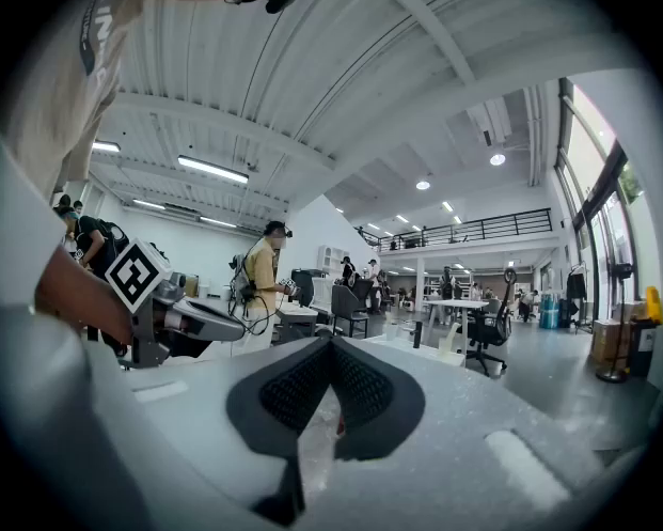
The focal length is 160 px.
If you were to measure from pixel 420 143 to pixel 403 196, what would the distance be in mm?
2707

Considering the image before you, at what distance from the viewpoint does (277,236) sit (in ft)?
5.243

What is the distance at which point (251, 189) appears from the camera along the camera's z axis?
3.032m

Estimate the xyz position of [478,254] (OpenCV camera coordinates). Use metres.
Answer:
(5.312, -0.324, 4.617)

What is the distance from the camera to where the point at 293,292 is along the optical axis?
1.517 metres

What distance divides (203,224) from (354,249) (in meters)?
5.241

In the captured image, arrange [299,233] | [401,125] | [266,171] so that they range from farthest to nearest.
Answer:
[299,233] > [266,171] > [401,125]

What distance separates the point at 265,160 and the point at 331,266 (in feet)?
10.204

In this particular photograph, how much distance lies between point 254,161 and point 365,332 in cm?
310.7

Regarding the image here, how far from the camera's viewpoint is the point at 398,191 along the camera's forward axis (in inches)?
264.05

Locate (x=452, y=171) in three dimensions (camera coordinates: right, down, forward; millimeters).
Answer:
(4662, -3560, 4766)

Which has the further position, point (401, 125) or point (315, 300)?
point (315, 300)

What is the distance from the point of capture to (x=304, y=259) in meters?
4.048

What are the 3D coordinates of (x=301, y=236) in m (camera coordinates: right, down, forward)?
(-0.754, -0.725, 3.968)

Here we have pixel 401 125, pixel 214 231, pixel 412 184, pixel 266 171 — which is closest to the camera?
pixel 401 125

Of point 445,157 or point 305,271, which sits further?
point 445,157

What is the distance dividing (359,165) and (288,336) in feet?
7.389

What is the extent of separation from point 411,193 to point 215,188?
710.8 cm

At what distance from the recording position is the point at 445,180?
200.14 inches

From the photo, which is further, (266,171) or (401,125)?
(266,171)

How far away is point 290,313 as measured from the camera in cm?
165.4

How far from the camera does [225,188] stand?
108.58 inches

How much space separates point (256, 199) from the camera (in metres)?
3.171
